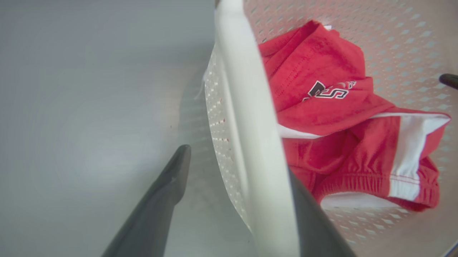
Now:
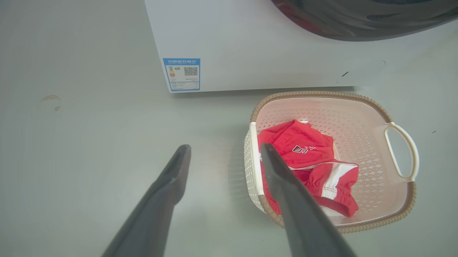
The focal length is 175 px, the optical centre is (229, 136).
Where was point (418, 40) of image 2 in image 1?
out of view
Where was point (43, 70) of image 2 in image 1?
out of view
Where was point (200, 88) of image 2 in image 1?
out of view
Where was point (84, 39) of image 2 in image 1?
out of view
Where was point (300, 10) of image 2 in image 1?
out of view
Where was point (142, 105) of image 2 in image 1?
out of view
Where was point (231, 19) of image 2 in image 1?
out of view
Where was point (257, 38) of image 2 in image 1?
out of view
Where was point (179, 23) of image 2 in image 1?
out of view
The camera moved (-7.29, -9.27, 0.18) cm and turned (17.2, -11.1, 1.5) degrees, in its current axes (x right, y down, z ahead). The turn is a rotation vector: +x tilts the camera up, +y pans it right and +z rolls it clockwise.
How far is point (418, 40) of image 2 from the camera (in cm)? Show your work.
Match in image 1: out of view, so can't triangulate
Depth ≈ 33.9 cm
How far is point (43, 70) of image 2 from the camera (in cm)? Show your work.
Match in image 1: out of view, so can't triangulate
Depth ≈ 42.5 cm
